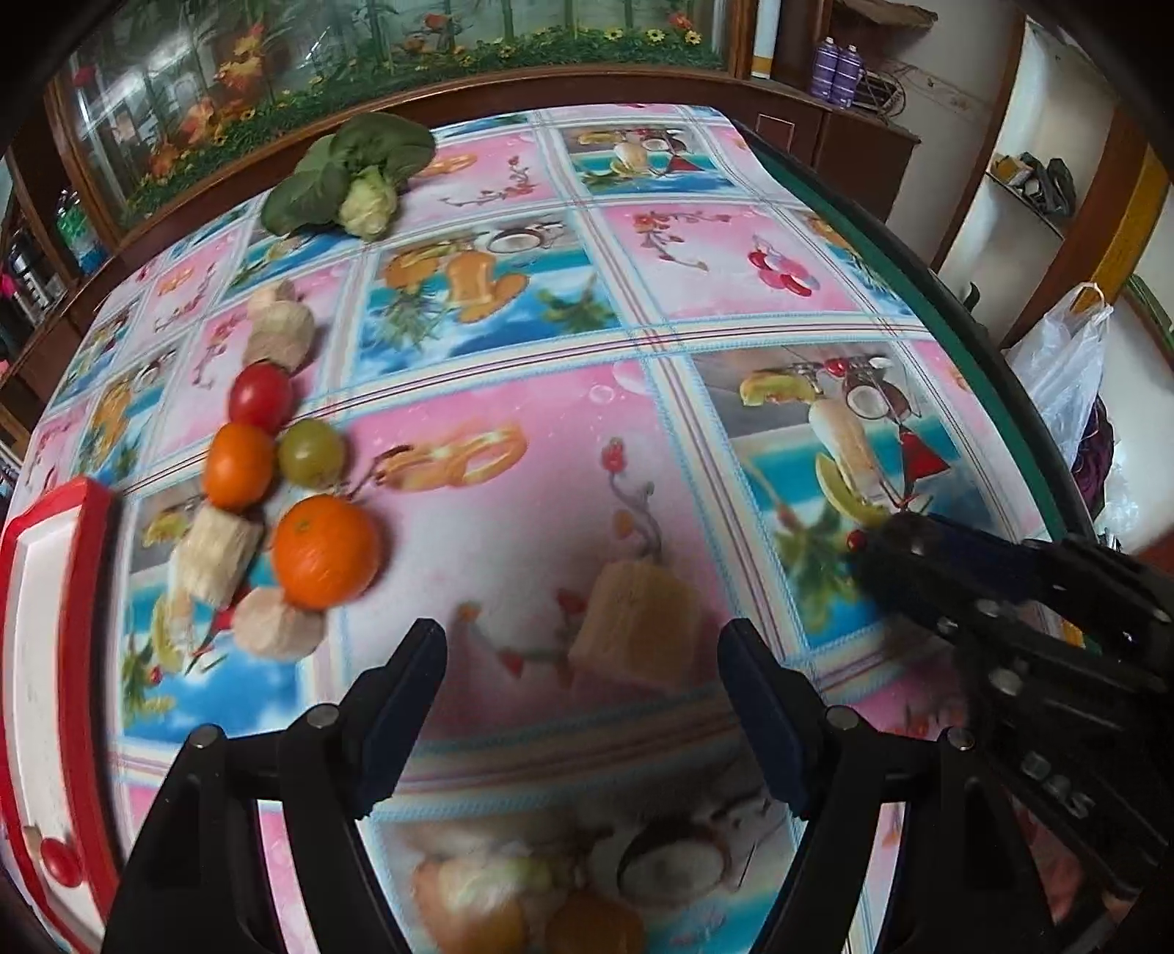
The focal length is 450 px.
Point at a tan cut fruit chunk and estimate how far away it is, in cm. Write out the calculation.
Pixel: (637, 633)
Edges: (587, 603), (697, 646)
Apparent span = √((697 − 587)² + (646 − 603)²) = 118 px
Physical span ≈ 3.6 cm
Depth = focal length × physical span ÷ apparent span = 450 × 3.6 ÷ 118 = 13.7 cm
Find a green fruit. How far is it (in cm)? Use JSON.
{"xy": [310, 450], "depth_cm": 13.6}
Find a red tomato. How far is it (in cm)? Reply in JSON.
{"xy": [259, 397], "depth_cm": 14.6}
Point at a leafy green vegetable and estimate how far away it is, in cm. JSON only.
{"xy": [348, 175], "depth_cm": 20.4}
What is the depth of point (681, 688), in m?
0.121
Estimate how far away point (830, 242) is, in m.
0.233
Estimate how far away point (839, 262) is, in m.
0.221
